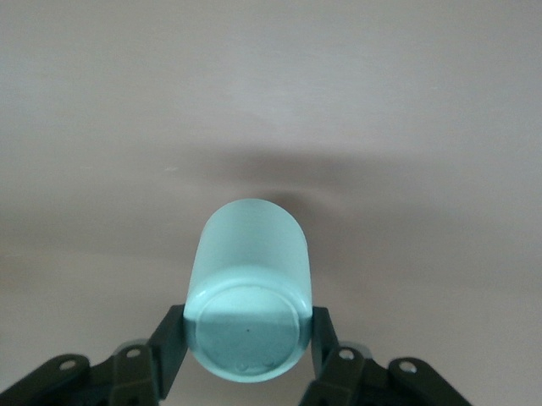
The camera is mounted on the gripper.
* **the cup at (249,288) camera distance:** 136mm
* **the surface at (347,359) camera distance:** 111mm
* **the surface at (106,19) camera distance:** 298mm
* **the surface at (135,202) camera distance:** 335mm
